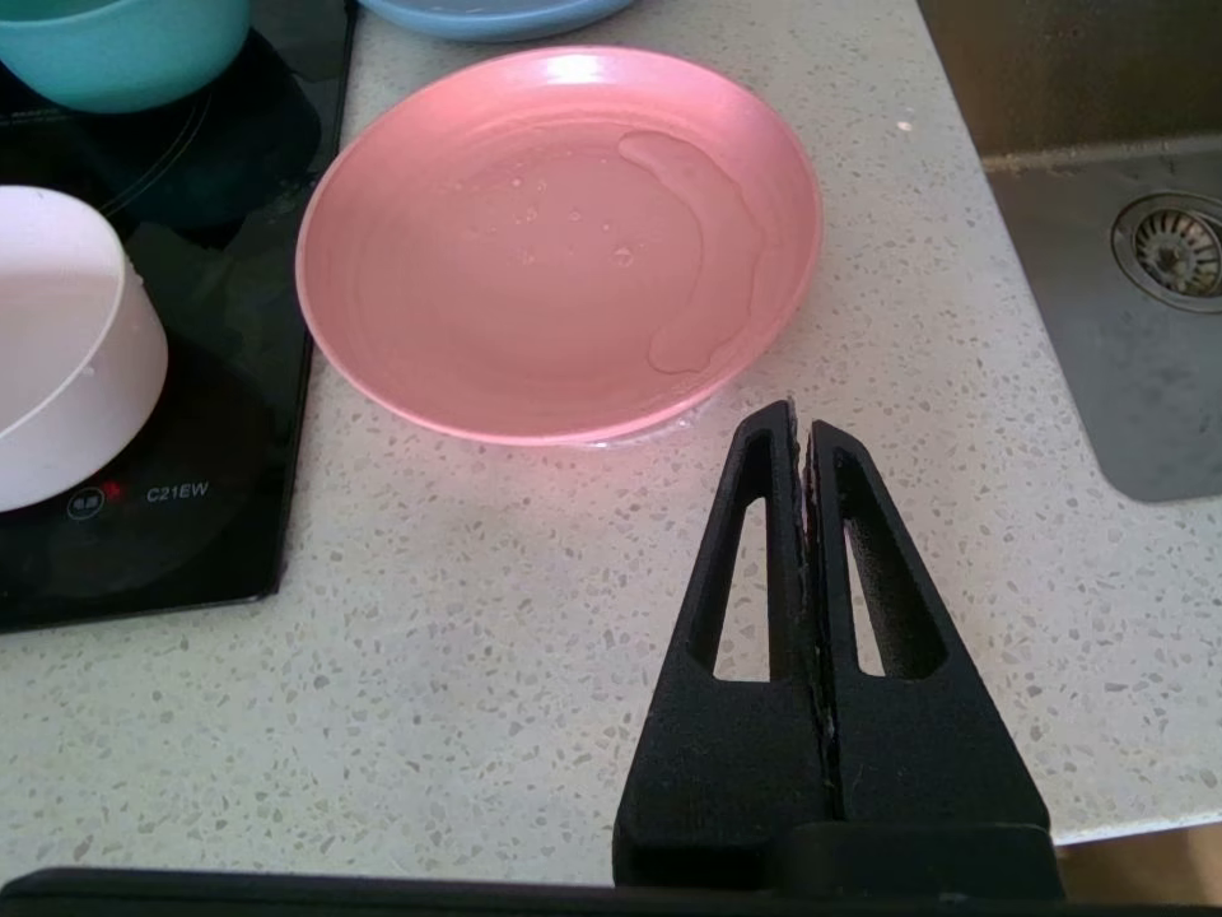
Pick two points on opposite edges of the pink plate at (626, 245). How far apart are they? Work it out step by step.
Real size ≈ 20.1 cm
Edge pixels: (299, 245), (819, 245)
Size in pixels = 819 − 299 = 520 px
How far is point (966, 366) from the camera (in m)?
0.32
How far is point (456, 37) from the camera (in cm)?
40.8
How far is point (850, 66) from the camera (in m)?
0.40
